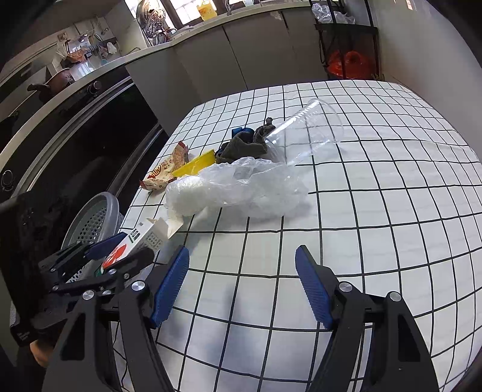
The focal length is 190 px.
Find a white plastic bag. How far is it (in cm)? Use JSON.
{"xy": [263, 188], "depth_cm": 17.0}
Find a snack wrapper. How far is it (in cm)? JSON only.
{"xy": [161, 176], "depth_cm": 31.1}
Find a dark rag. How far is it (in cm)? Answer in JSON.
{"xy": [245, 144], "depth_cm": 19.2}
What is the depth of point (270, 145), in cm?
19.9
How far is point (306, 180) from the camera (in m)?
0.211
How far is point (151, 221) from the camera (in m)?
0.172
